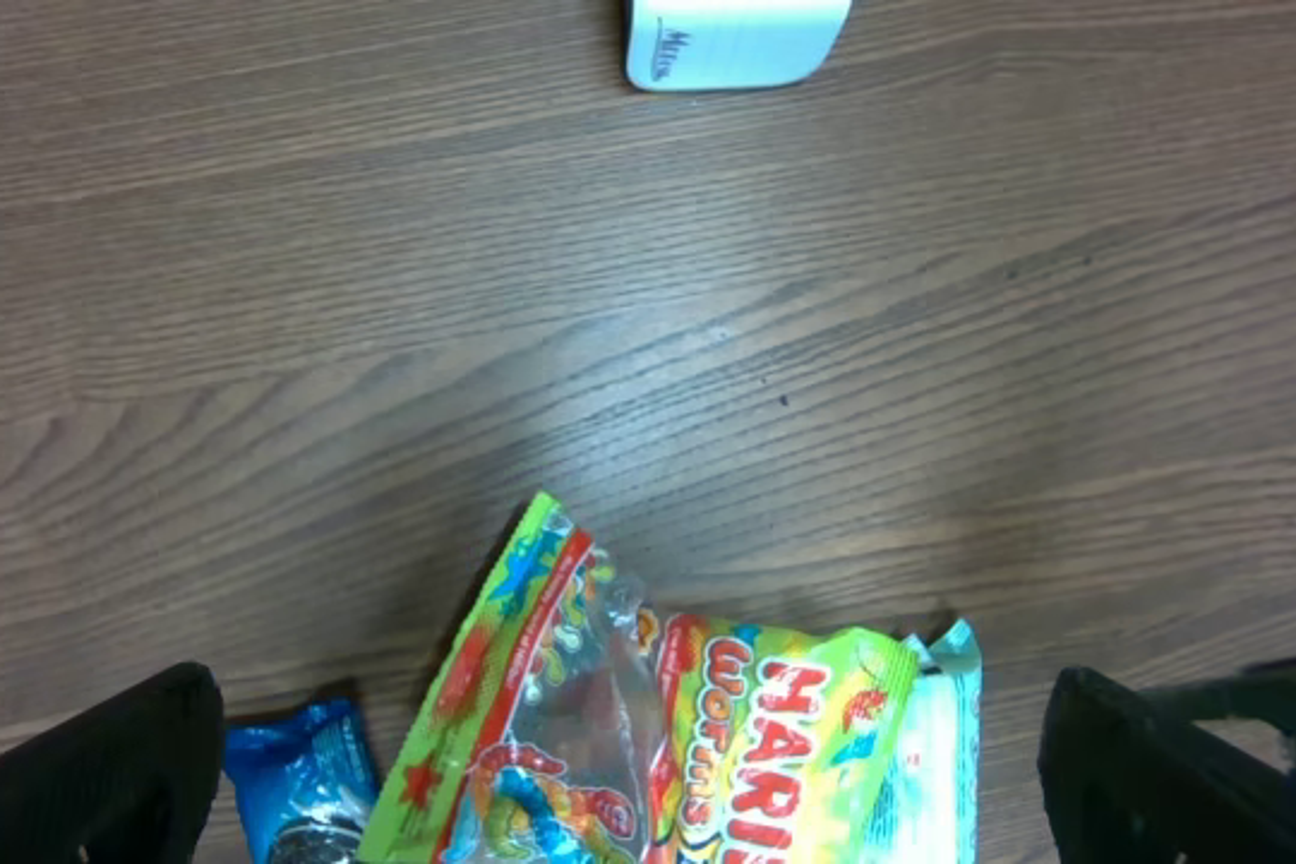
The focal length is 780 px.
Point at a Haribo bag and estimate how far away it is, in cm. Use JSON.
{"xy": [632, 735], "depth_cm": 31.7}
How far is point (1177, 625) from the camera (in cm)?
37.3
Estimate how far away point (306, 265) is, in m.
0.336
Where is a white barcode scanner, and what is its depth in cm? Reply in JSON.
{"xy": [706, 44], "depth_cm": 32.0}
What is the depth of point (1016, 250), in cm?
36.9
